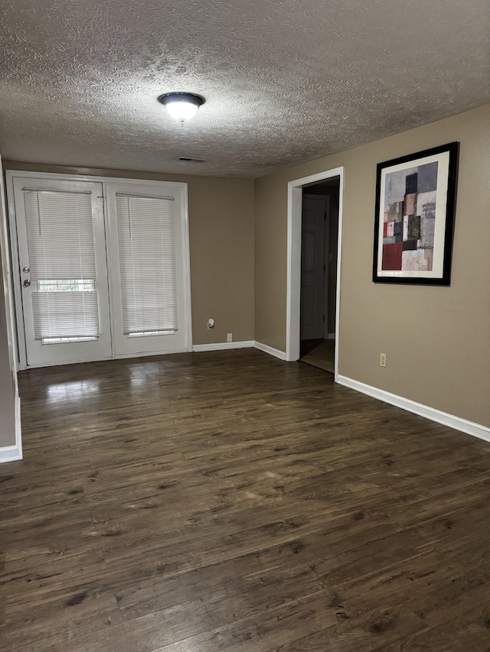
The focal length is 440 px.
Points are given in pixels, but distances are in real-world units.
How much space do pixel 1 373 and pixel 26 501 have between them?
86cm

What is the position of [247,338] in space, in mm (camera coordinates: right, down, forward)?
(39, 178, 6395)

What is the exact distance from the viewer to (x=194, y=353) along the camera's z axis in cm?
599

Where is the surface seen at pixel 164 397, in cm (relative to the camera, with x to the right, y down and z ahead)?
(-75, 67, 413)

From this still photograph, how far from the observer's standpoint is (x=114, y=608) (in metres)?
1.67

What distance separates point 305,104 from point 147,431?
2614mm

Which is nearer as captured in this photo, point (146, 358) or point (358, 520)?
point (358, 520)

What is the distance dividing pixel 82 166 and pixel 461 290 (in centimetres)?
428

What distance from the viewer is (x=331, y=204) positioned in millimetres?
6648

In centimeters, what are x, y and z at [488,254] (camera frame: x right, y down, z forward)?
(168, -50, 305)

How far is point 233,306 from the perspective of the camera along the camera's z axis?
6.23 m

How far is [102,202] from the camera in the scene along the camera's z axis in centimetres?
536

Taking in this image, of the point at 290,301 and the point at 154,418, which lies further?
the point at 290,301

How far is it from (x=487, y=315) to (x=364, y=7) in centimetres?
214

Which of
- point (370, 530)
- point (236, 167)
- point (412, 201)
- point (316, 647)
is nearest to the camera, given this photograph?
point (316, 647)

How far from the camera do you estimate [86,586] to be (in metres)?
1.78

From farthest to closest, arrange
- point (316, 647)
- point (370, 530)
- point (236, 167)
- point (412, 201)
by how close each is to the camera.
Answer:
point (236, 167), point (412, 201), point (370, 530), point (316, 647)

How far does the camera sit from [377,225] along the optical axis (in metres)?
3.94

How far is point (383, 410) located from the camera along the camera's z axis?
12.4 ft

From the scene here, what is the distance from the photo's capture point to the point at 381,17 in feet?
6.27

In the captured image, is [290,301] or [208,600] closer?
[208,600]

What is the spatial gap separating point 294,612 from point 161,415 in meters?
2.24

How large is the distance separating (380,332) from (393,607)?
268 centimetres
